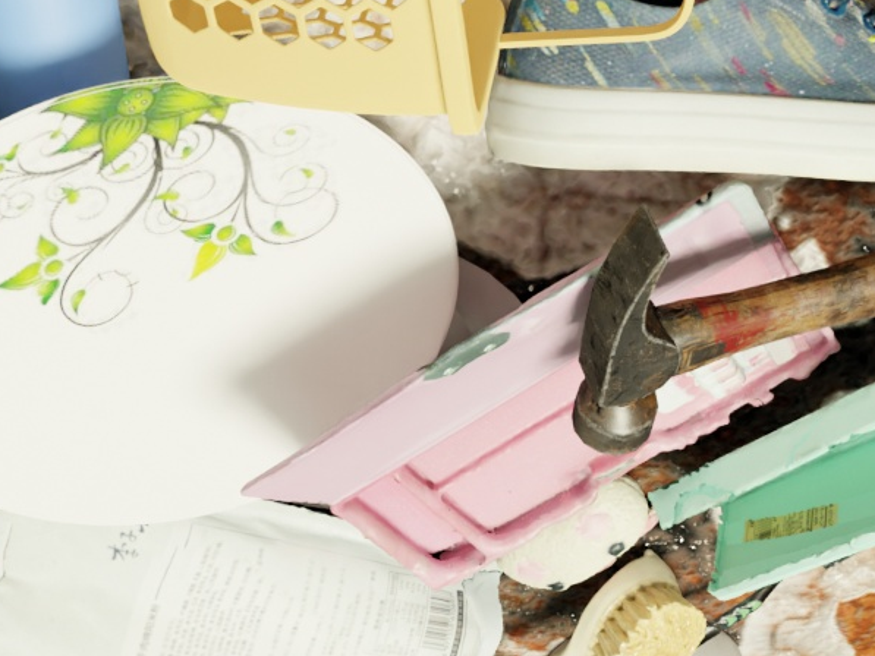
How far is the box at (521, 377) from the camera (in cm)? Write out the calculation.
Edges: (253, 498), (759, 203)
Physical span ≈ 25.3 cm
Apparent span = √((759 - 253)² + (498 - 203)²) = 586 px
Focal length ≈ 1340 px
Distance from the camera = focal length × physical span / apparent span = 1340 × 25.3 / 586 = 57.9 cm
